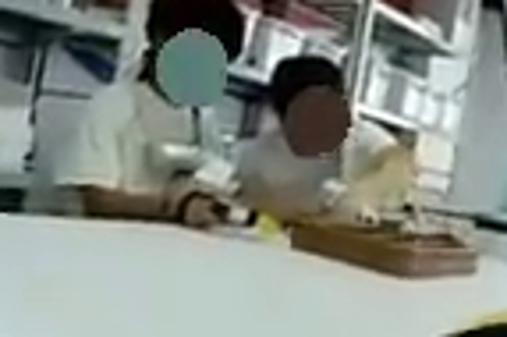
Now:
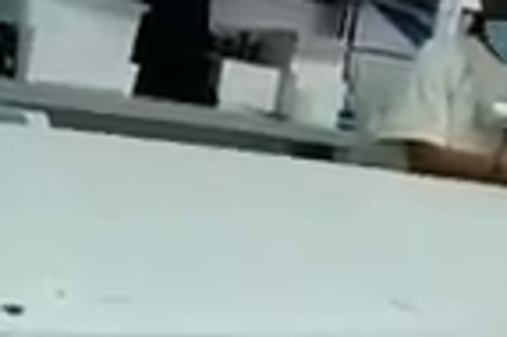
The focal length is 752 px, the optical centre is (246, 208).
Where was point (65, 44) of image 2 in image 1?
out of view
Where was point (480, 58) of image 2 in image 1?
[150, 103]
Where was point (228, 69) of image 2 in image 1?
out of view
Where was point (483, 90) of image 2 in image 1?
[153, 134]
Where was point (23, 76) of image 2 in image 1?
out of view
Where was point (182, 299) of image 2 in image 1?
out of view
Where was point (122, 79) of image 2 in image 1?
out of view
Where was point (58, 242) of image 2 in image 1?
out of view
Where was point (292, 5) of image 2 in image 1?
out of view
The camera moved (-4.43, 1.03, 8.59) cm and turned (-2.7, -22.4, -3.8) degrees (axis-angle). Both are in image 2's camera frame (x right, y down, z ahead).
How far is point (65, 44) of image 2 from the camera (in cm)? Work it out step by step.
Same point in image 1: out of view, so can't triangulate
Estimated depth ≈ 212.3 cm
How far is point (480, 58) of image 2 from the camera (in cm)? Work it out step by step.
Same point in image 1: (150, 103)
Lens distortion: too large to triangulate
Estimated depth ≈ 161.5 cm
